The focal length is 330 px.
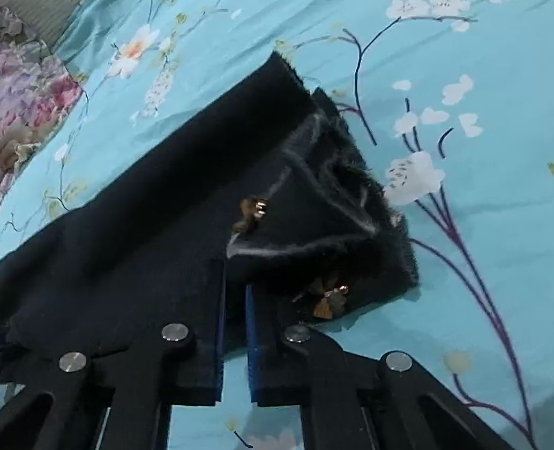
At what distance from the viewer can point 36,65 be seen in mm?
401

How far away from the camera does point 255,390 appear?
69 mm

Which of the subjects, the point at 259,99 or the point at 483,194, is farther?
the point at 259,99

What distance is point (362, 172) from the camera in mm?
116

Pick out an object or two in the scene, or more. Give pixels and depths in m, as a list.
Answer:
- floral pillows [6,115]: 0.381 m

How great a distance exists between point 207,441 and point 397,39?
221mm

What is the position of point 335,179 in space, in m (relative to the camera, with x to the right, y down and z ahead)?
(0.020, -0.015, 0.110)

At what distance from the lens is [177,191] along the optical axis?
16.3 cm

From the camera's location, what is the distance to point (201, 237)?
0.160 meters

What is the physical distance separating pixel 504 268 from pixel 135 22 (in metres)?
0.521

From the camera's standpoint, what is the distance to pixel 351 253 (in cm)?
11.0

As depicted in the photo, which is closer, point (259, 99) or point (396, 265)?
point (396, 265)

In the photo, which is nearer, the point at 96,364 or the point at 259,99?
the point at 96,364

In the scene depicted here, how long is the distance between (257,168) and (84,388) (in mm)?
120

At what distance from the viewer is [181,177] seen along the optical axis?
0.159 m

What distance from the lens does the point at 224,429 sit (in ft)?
0.400

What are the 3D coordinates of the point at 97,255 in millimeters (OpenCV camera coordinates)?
(-110, 22, 183)

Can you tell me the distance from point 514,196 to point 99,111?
1.362ft
